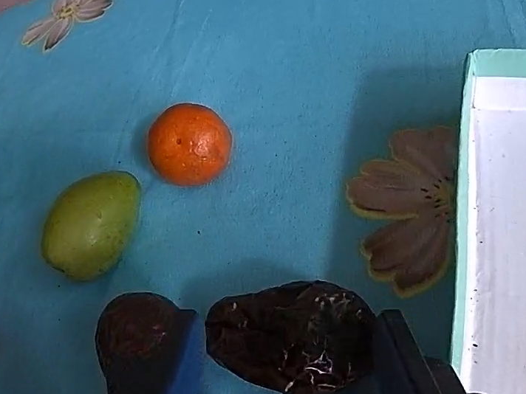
**Question:** Measuring how far the green fruit at (91, 219) is from the small orange at (190, 142), with the tape's end hooked on the small orange at (190, 142), which way does the tape run across the photo: right or left?
**Answer:** left

**Question:** Tap the small orange at (190, 142) on its left side, camera view. Does the small orange at (190, 142) end up closer or farther, relative to the green fruit at (91, 219)?
**Answer:** farther

